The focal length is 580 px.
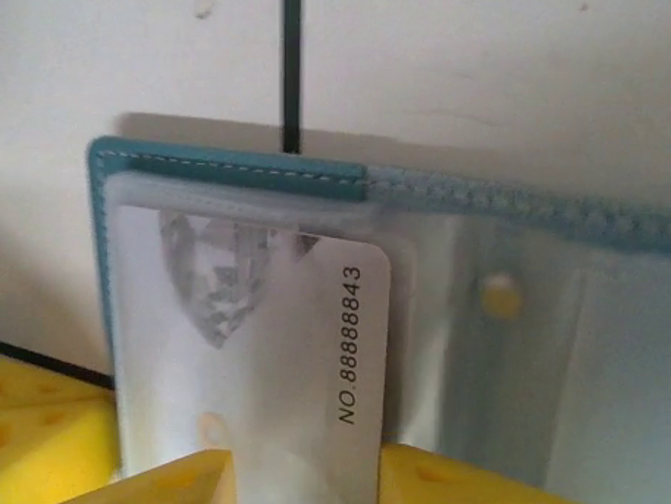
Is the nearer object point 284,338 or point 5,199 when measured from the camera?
point 284,338

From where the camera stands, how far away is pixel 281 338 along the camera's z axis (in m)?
0.10

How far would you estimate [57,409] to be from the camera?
123 mm

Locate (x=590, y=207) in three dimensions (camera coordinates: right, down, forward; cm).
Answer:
(3.5, -0.6, 8.3)

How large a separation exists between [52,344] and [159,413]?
49mm

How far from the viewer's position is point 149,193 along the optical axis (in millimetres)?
101

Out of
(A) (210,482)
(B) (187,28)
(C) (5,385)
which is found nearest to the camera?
(A) (210,482)

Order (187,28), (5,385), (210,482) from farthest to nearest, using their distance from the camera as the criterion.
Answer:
(5,385)
(187,28)
(210,482)

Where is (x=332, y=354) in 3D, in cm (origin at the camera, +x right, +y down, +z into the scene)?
(-0.1, 1.6, 9.2)

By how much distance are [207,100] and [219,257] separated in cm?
3.1

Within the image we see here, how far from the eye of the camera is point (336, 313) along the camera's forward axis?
0.295 ft

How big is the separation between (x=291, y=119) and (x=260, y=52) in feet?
0.04

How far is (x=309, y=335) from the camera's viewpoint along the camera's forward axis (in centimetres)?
9.3

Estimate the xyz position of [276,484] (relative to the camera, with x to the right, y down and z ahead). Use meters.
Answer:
(-0.011, 0.041, 0.102)

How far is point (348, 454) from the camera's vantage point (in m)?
0.09

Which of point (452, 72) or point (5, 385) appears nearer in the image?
point (452, 72)

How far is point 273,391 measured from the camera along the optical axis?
0.10 meters

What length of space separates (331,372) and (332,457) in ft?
0.05

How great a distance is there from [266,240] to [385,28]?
0.04m

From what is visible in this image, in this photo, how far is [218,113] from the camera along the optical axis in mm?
107

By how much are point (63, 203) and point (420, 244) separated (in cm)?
8.7

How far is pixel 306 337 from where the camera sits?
0.09m

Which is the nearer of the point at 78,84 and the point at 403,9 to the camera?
the point at 403,9
